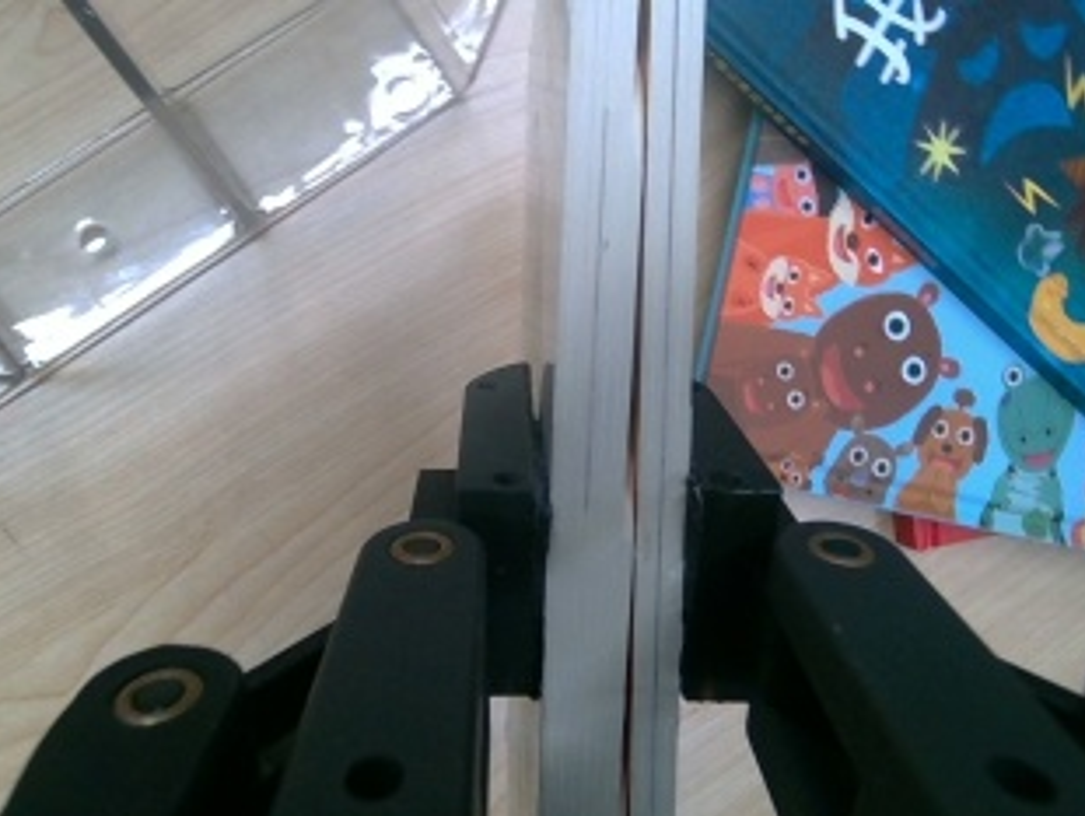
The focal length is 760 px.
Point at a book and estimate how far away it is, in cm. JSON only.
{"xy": [936, 436], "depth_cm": 25.1}
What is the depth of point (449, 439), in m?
0.25
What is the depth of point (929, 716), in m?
0.05
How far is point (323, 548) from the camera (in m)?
0.24
